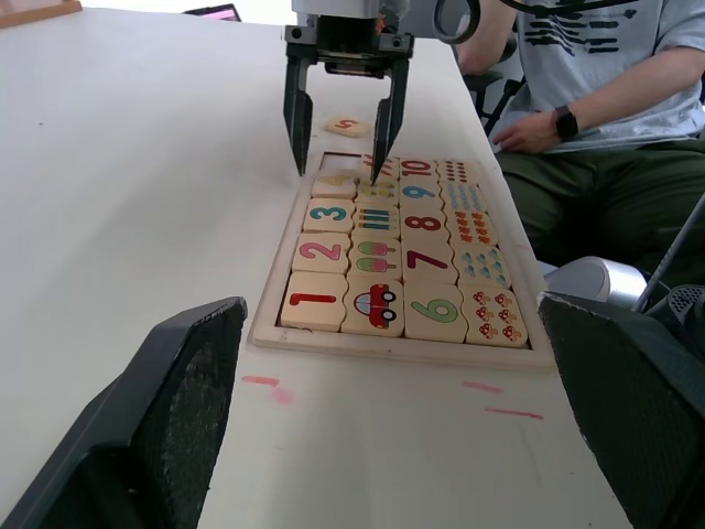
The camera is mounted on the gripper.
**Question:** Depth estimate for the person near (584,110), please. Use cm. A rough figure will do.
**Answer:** 87 cm

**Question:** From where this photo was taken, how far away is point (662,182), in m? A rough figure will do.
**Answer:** 0.79 m

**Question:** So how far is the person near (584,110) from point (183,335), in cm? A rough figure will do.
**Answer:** 99 cm

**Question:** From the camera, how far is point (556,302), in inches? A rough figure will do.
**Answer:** 4 in

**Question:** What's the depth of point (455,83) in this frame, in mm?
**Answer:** 519 mm

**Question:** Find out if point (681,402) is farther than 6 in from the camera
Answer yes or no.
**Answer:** no

